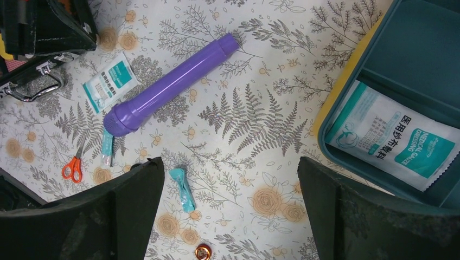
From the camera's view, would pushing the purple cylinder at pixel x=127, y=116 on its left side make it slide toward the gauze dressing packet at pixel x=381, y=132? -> Yes
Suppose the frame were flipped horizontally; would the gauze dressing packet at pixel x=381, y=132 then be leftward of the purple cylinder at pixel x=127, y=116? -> Yes
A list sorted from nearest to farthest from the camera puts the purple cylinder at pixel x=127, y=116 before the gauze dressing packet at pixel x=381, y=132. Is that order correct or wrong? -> Wrong
